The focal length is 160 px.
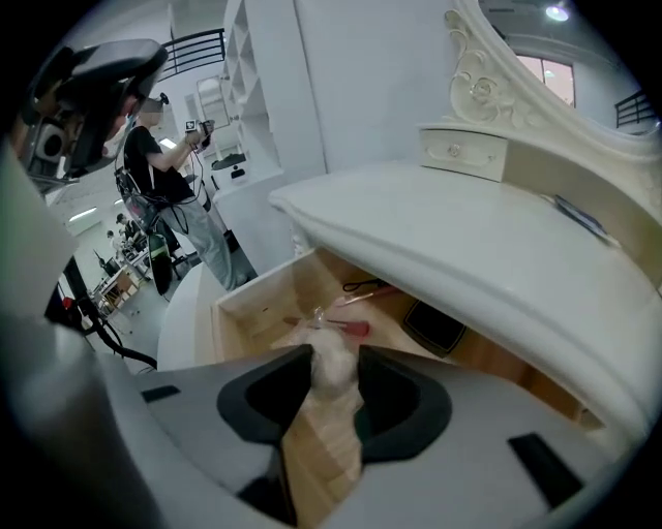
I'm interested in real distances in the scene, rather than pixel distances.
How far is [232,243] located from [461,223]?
2.061 metres

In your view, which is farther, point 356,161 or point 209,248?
point 209,248

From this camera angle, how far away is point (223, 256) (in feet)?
3.425

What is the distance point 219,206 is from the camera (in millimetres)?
583

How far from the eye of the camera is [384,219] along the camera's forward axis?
0.110 m

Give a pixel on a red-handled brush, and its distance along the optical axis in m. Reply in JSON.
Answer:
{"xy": [357, 329], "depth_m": 0.193}

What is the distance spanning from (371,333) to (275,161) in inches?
58.13

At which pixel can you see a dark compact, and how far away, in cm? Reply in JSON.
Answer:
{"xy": [434, 322], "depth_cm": 15.8}

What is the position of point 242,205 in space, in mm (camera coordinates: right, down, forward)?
(-422, -292, 644)

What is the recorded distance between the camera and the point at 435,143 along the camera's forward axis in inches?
8.56

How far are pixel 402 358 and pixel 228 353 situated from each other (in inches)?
5.63

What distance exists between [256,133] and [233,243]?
1219 millimetres

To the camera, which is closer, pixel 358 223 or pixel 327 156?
pixel 358 223

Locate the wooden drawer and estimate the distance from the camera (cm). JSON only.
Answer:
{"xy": [259, 299], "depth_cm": 17.8}

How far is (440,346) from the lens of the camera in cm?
14.1

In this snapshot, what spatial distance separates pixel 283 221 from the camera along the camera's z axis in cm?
81.4

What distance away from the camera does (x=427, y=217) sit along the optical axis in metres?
0.105

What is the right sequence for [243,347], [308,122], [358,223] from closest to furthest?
[358,223] → [243,347] → [308,122]

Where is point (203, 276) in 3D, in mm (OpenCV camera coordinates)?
(-163, 11, 164)

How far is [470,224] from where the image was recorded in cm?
9.1
